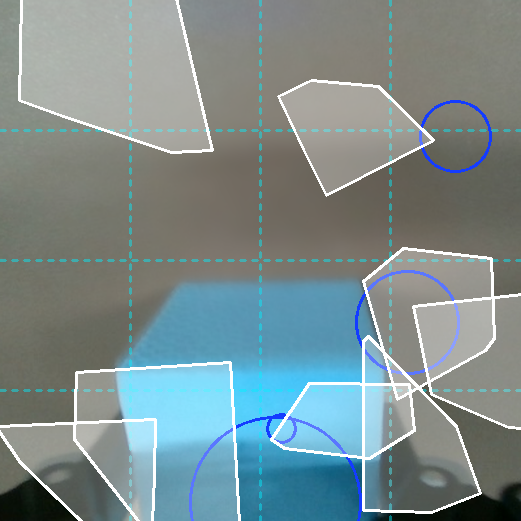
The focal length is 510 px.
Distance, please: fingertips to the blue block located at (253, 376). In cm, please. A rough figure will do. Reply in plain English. Measured from the fingertips, the blue block located at (253, 376) is 6 cm away.
